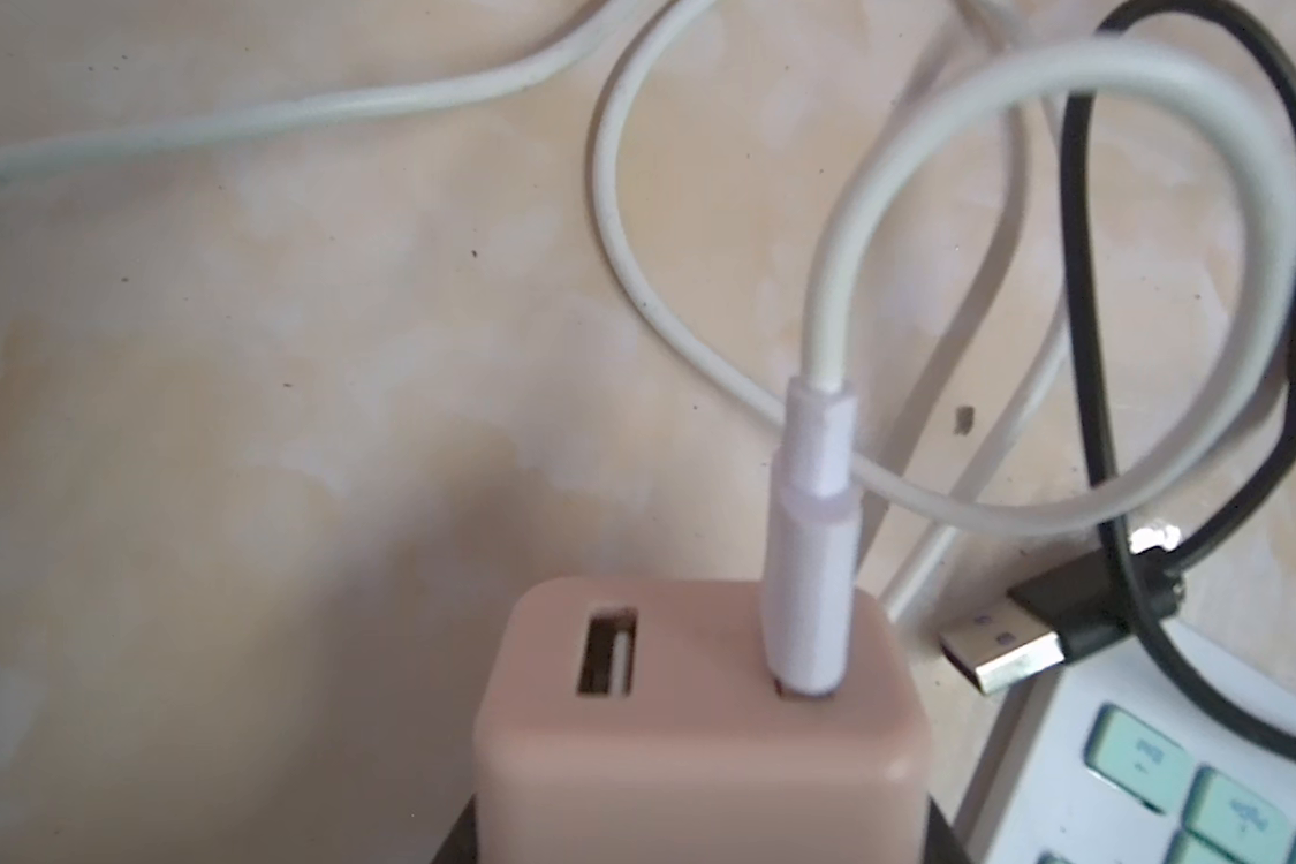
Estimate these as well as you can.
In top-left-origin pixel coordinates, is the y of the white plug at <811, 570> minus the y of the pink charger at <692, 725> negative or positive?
negative
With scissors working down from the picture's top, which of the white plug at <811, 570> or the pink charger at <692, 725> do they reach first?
the white plug
